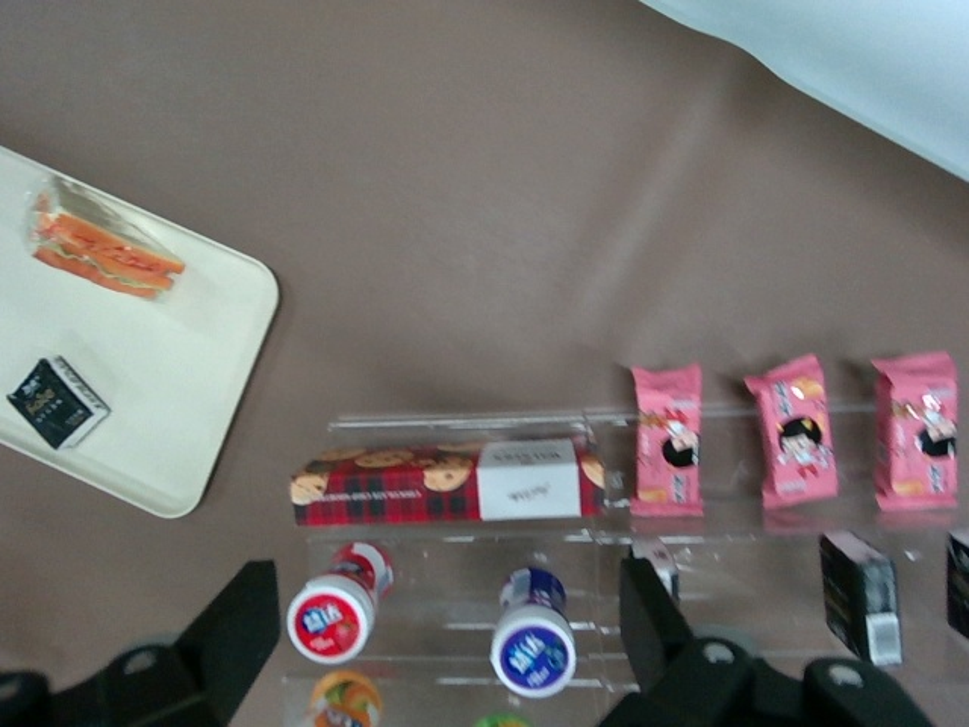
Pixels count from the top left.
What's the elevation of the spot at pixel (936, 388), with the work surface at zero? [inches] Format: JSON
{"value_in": 2.7}

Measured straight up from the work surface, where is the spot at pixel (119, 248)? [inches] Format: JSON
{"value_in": 2.0}

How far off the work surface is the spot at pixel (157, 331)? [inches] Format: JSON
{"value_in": 0.0}

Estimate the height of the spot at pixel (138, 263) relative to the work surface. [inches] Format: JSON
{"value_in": 1.4}

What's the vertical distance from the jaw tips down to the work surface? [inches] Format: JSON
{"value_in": 15.2}

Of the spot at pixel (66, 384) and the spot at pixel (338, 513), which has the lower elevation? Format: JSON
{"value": "spot at pixel (66, 384)"}

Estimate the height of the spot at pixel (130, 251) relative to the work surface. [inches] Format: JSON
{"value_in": 1.7}

